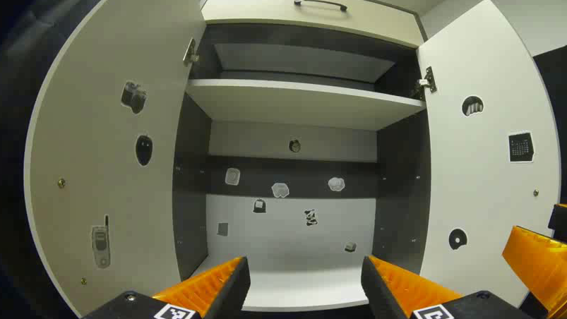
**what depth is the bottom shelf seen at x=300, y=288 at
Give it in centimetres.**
38.2

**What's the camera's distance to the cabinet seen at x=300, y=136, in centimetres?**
58.8

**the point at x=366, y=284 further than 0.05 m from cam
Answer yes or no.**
Yes.

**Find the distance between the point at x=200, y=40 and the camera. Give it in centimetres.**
38.5

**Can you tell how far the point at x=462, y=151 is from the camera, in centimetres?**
26.0

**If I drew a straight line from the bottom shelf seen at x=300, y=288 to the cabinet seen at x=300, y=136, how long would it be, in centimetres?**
41.5

